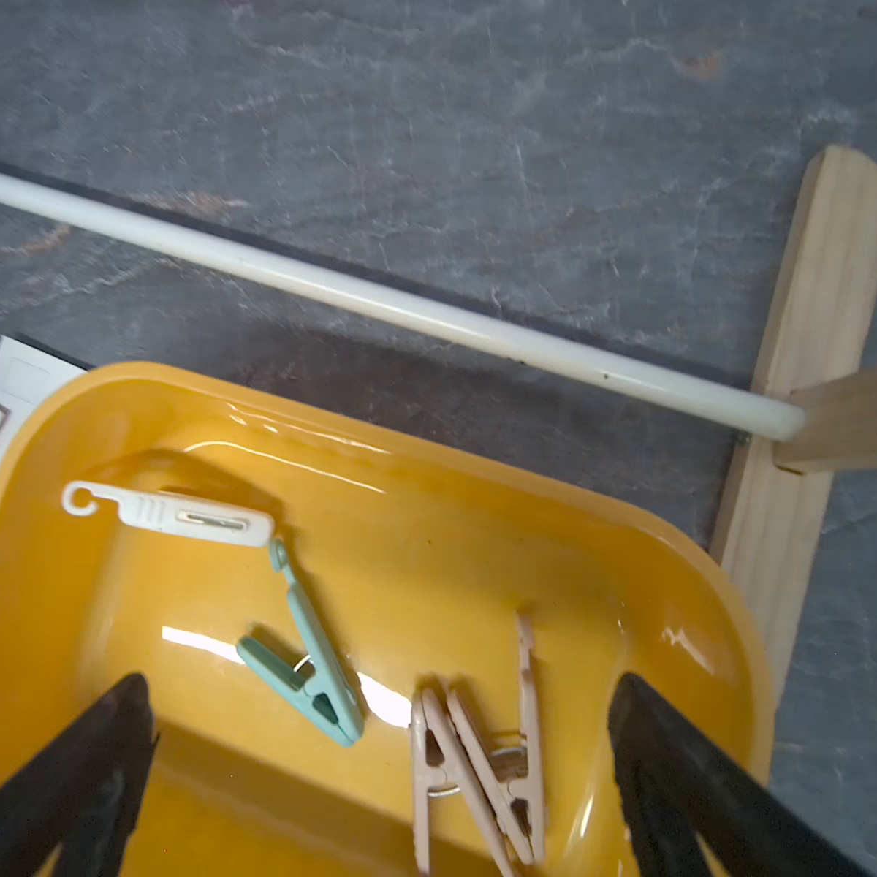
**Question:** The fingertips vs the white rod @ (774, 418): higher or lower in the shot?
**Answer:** In the shot, the fingertips appear lower than the white rod @ (774, 418).

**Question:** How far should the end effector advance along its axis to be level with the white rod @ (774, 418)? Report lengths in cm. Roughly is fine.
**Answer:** I'd say 10 centimeters.

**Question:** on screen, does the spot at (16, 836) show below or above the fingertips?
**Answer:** In the shot, the spot at (16, 836) is below the fingertips.

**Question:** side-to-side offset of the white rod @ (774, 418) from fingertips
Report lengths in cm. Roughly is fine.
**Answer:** 14 centimeters to the right or so.

